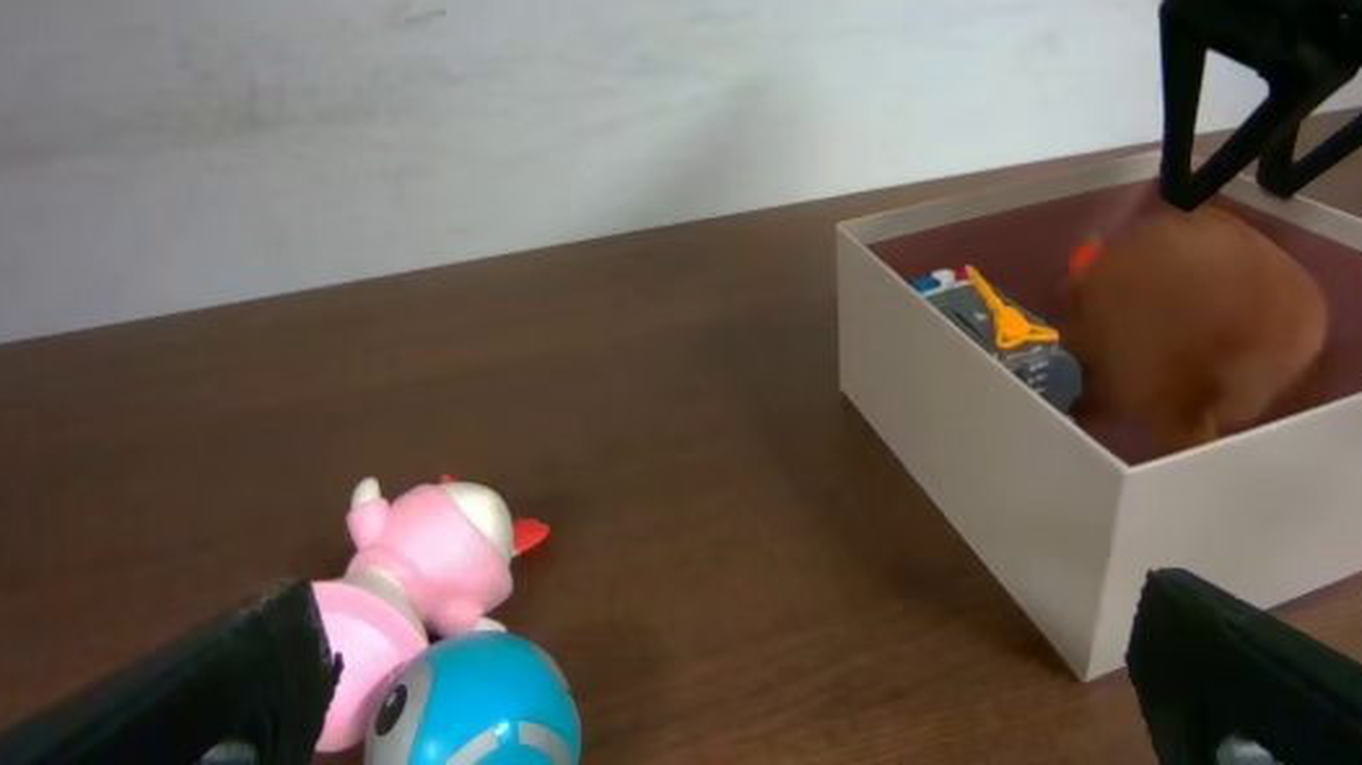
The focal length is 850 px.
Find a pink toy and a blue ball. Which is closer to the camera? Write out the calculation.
Pink toy: at (439, 540), depth ~ 30.4 cm
Blue ball: at (473, 719), depth ~ 22.1 cm
Depths: 22.1 < 30.4
Closer to the camera: blue ball
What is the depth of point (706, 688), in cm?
28.8
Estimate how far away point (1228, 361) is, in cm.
32.6
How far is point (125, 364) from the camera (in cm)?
52.7
